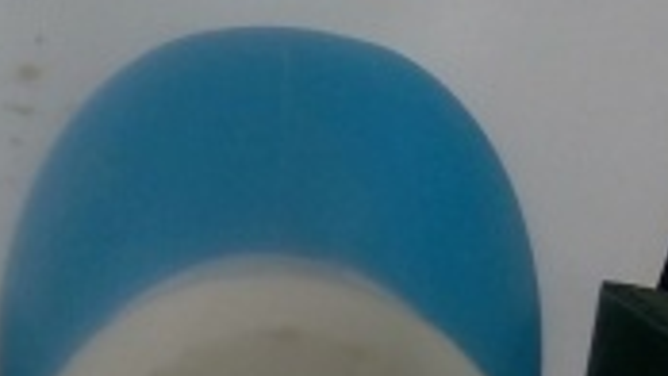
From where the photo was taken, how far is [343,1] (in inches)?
9.26

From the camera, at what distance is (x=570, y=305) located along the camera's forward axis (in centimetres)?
24.7

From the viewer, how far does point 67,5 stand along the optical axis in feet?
0.742

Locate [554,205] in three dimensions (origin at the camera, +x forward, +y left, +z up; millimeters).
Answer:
(245, -59, -5)

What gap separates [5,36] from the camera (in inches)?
8.84

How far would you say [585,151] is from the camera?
24.5 centimetres

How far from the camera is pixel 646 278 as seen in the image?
9.83 inches

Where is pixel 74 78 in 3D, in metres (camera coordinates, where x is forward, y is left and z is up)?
(0.227, 0.072, 0.031)

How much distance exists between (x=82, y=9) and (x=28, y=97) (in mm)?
29

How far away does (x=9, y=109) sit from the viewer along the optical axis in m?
0.226

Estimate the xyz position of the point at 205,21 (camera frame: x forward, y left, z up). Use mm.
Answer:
(231, 36, 46)

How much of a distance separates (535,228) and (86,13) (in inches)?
5.43

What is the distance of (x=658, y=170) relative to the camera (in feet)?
0.813

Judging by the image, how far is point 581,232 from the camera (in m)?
0.247
